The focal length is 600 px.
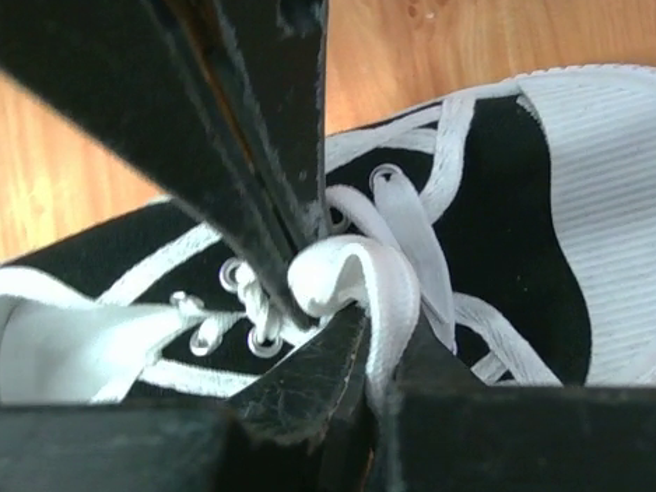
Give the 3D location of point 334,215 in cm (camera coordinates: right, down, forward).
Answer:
(0.2, -0.7, 14.2)

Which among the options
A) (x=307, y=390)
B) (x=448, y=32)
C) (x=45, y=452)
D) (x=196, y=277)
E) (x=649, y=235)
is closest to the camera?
(x=45, y=452)

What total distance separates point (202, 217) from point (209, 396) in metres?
0.07

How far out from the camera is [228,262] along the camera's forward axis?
0.502ft

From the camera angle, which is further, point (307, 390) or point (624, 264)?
point (624, 264)

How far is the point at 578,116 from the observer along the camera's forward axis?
133mm

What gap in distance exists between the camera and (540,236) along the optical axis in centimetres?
13.8

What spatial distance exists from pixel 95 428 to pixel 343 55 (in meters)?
0.19

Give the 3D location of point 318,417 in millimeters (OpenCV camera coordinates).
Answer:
(-1, 21, 74)

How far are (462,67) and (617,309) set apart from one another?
0.320 feet

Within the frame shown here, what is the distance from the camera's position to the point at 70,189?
268 mm

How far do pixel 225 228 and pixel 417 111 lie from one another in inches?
2.73

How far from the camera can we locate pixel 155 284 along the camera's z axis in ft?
0.52

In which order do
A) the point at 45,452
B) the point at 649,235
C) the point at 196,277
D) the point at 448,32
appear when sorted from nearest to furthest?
the point at 45,452 → the point at 649,235 → the point at 196,277 → the point at 448,32

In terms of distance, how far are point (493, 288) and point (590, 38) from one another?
89 millimetres

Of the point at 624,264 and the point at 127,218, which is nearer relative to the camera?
the point at 624,264

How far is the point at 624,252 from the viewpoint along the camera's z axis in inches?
5.05

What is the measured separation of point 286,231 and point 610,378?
81mm

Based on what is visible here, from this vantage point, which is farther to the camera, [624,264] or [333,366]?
[624,264]

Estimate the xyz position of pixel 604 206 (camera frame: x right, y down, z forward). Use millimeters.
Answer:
(64, -9, 131)

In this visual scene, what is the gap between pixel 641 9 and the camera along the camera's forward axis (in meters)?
0.17

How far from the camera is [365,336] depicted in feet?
0.36

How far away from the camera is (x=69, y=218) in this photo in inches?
10.51
